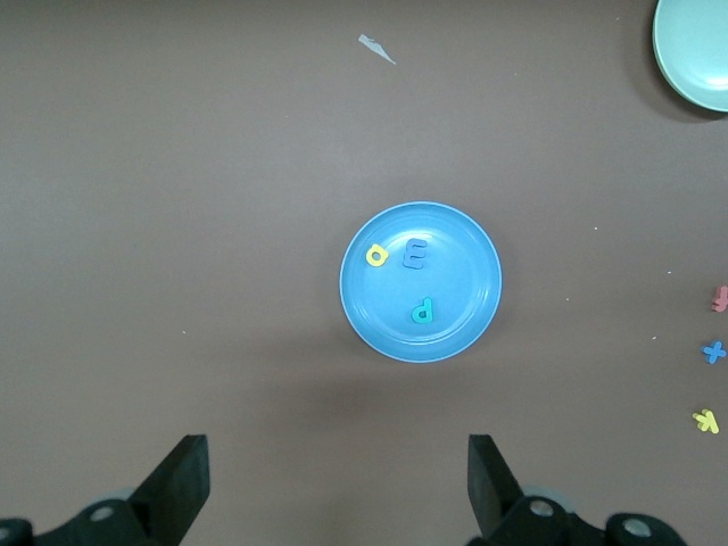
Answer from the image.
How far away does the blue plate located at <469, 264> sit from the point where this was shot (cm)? 55.1
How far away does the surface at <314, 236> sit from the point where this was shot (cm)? 55.2
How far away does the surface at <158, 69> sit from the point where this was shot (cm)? 52.9
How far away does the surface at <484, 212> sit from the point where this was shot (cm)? 55.3
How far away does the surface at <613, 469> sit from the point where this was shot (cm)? 58.8
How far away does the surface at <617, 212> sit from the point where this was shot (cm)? 55.5
